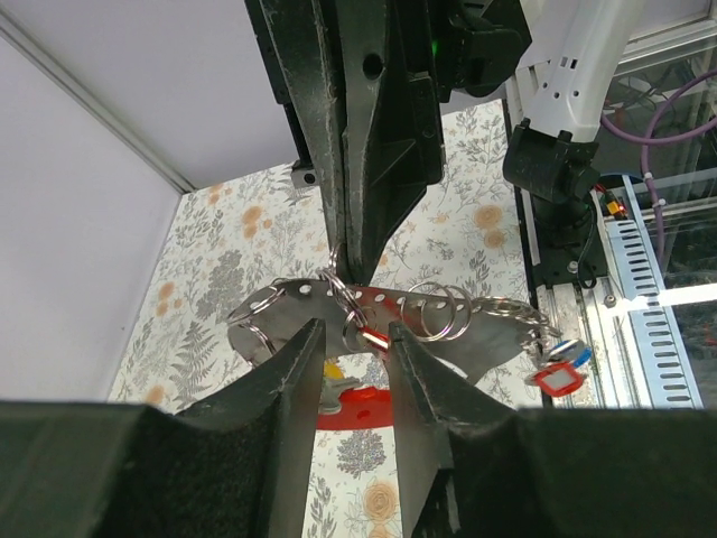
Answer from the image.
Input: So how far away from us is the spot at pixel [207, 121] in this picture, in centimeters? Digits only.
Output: 87
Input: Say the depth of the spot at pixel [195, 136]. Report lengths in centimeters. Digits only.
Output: 90
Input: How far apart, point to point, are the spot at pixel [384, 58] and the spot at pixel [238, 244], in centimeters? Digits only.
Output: 69
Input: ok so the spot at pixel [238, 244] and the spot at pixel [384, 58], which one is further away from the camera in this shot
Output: spot at pixel [238, 244]
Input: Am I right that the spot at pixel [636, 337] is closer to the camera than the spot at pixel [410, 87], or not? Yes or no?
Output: no
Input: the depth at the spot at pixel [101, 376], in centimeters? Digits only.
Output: 78
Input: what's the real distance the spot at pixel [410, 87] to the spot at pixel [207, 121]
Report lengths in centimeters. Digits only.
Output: 79
